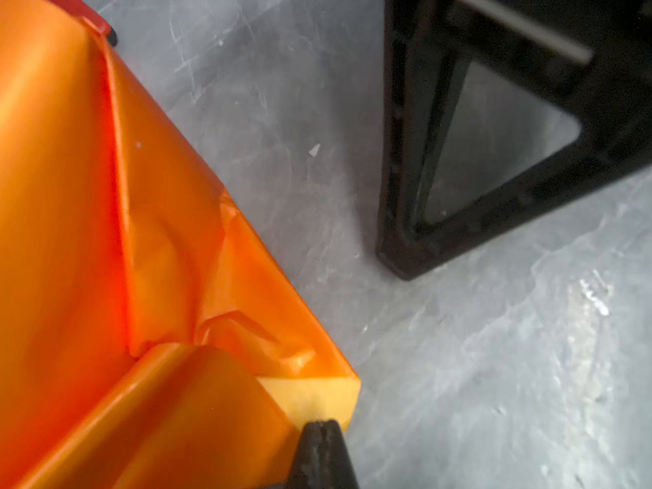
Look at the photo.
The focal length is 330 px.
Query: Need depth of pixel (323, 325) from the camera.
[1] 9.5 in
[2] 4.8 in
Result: 2
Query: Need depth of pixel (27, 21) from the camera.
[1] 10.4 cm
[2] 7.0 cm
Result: 2
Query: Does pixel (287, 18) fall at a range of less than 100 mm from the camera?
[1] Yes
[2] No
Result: 2
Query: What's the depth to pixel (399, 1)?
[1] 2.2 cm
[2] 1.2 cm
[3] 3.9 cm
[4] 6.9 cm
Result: 4
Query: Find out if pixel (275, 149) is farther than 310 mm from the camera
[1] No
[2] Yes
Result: 1
